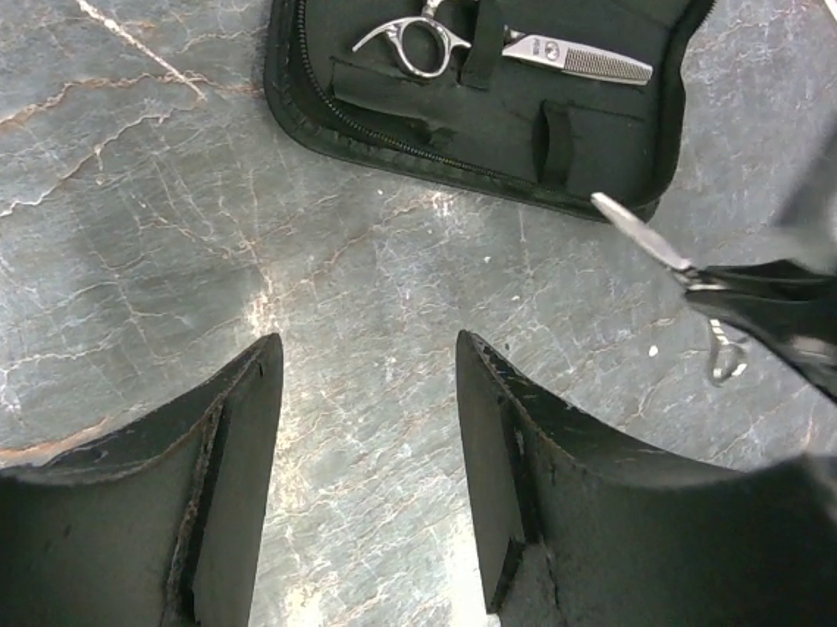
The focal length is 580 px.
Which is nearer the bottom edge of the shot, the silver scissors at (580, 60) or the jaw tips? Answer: the jaw tips
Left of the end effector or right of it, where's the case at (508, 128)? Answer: right
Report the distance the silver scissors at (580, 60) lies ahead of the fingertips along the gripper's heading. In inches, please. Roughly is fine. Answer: 7
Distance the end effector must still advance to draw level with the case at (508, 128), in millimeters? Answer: 128
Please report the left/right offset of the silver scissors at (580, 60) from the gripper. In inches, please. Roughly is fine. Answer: 4 right
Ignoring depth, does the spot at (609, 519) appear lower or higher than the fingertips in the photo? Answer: lower
